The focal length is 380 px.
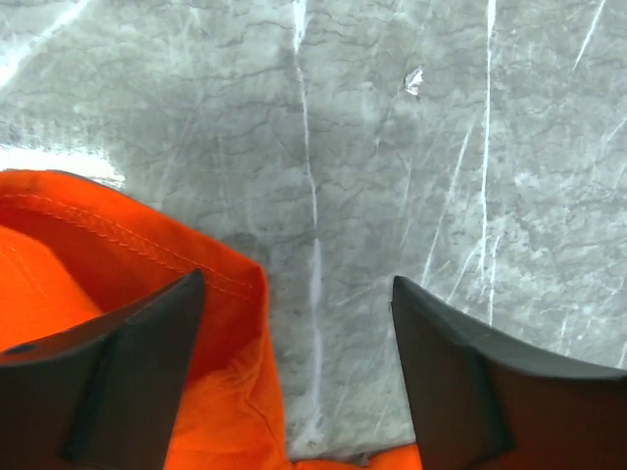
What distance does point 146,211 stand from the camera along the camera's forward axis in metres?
0.143

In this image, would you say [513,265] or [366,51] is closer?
[366,51]

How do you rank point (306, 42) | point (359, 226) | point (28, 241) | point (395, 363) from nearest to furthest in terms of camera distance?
1. point (28, 241)
2. point (306, 42)
3. point (359, 226)
4. point (395, 363)

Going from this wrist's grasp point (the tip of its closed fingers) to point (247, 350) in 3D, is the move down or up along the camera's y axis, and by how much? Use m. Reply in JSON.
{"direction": "down", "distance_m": 0.028}

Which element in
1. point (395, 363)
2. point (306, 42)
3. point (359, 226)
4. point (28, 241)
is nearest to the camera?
point (28, 241)

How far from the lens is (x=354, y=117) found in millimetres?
168

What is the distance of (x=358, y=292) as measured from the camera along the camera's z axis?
0.604 feet

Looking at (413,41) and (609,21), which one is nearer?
(413,41)

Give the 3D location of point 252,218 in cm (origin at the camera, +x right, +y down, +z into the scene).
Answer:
(-2.5, -0.8, 15.9)

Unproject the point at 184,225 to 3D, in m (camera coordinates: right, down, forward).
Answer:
(-0.050, -0.005, 0.149)

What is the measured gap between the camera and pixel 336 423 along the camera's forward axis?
0.193 m

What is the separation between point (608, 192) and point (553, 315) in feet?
0.280

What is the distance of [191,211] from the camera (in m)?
0.149

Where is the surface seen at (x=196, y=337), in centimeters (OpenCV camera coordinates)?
(-4.3, 3.7, 14.2)

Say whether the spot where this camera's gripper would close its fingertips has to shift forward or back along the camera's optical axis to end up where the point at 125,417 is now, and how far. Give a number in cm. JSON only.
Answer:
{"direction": "back", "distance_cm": 6.0}

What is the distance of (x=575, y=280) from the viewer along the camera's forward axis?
0.242 m

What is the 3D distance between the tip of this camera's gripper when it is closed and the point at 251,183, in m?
0.044

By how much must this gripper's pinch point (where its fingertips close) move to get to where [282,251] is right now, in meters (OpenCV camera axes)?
(-0.007, -0.012, 0.017)

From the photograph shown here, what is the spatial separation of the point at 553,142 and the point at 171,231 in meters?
0.207

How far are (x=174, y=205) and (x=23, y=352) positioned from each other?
82 mm

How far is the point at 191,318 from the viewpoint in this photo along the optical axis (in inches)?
5.32

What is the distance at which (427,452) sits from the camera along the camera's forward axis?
10.4cm

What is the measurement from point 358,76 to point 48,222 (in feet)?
0.434

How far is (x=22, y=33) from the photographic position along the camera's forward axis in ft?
0.397

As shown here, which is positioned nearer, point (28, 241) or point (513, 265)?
point (28, 241)

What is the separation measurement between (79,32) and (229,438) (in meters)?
0.160
